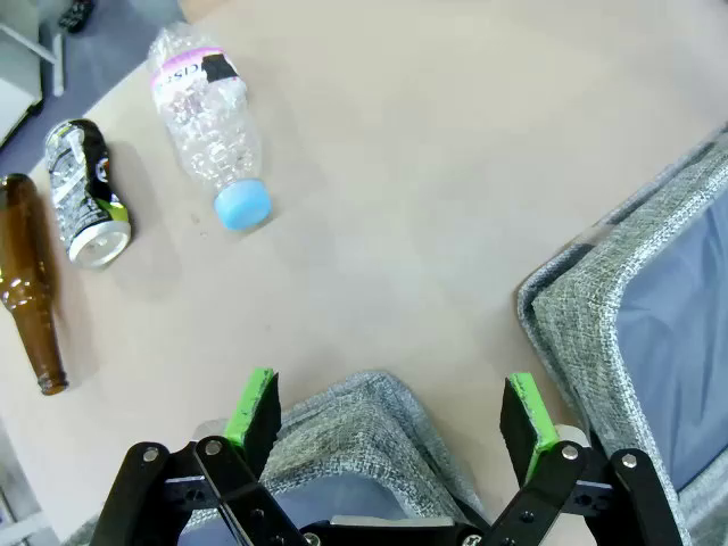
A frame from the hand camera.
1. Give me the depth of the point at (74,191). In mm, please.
~250 mm.
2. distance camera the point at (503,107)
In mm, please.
~246 mm.
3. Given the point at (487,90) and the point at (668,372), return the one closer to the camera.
The point at (668,372).
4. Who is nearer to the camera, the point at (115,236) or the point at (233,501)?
The point at (233,501).
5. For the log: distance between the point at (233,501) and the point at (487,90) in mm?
~273 mm.
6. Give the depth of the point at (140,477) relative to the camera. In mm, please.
~83 mm.
